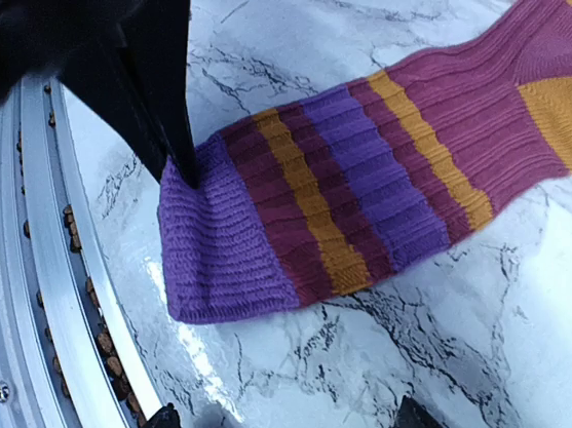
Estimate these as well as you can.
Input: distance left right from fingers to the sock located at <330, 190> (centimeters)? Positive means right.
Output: 1.6
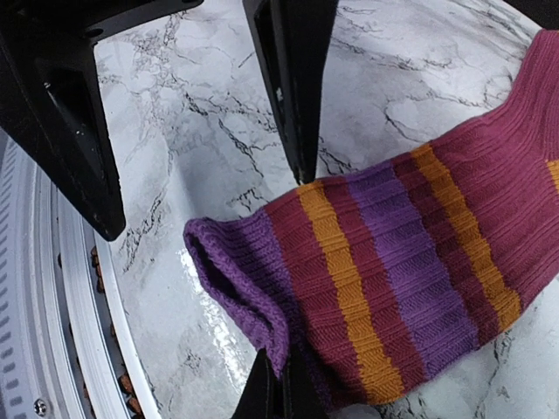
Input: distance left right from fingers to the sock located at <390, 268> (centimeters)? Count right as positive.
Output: 4.1
